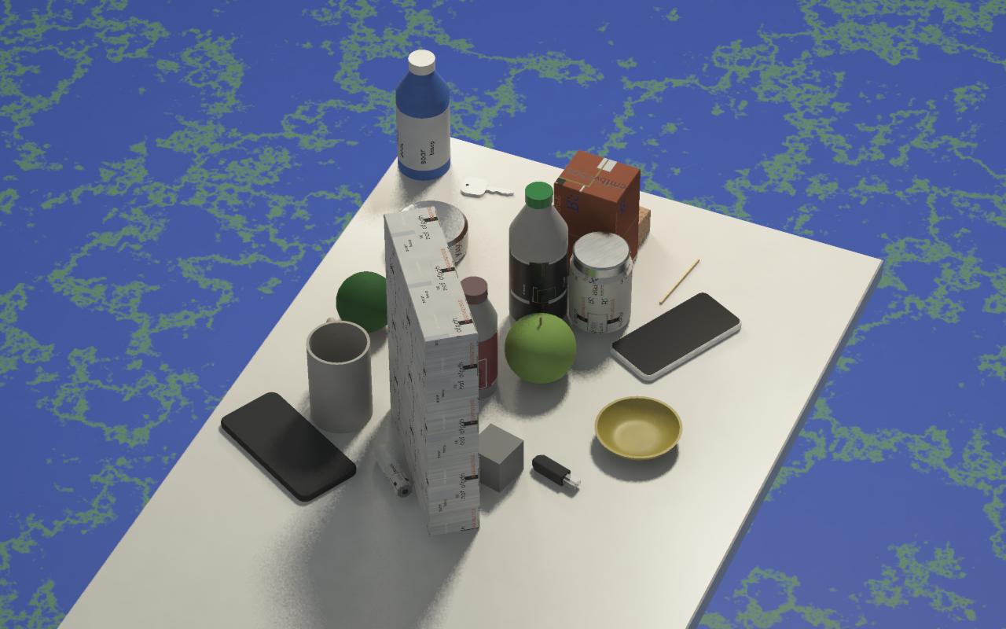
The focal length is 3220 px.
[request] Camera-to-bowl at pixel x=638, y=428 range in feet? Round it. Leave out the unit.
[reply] 11
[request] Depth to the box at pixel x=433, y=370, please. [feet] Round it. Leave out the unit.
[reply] 10
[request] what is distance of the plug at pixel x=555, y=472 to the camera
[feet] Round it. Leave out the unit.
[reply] 11
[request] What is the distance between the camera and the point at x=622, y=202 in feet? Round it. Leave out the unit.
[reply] 11
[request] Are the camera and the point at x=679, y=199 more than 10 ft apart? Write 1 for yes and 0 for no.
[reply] 1
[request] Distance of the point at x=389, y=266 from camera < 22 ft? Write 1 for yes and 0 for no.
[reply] 1
